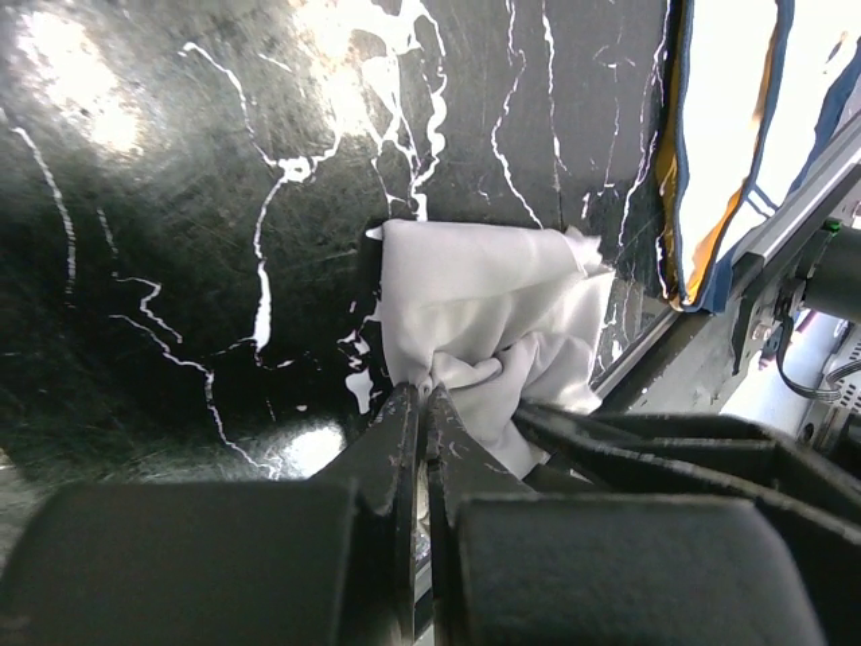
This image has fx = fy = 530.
For this frame, decide whether the end effector is aligned with the cloth located at (491, 310) to within 0.9 cm. Answer yes or no.
Answer: no
What forward distance along the gripper's axis separates the fingertips from the cloth located at (491, 310)? (Unit: centimetres)
Answer: 2.1
